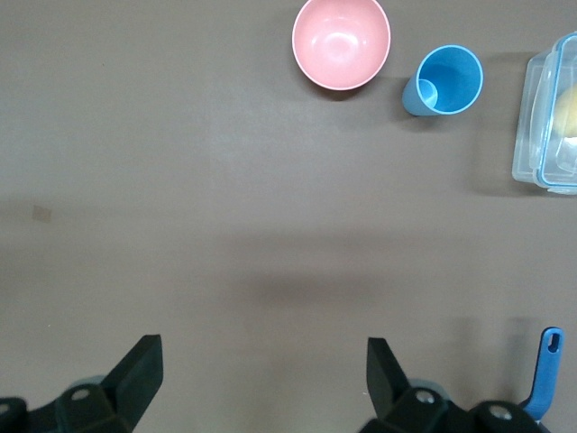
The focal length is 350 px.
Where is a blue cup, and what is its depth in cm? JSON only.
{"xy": [445, 85], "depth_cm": 50.0}
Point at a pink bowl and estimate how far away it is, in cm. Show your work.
Pixel: (341, 36)
Opposite edges: (293, 45), (389, 45)
Span in the image = 389 - 293 = 96 px
Real span ≈ 13.2 cm
Distance from the camera = focal length × real span / span in the image = 350 × 13.2 / 96 = 48.1 cm
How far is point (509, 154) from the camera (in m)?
0.544
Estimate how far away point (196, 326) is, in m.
0.590
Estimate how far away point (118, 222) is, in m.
0.567
